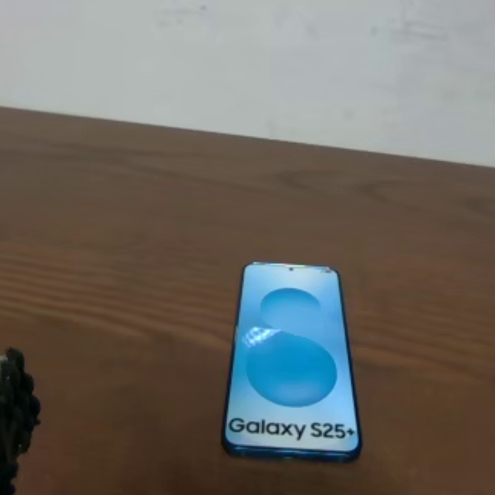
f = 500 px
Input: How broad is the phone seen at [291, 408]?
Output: 75 millimetres
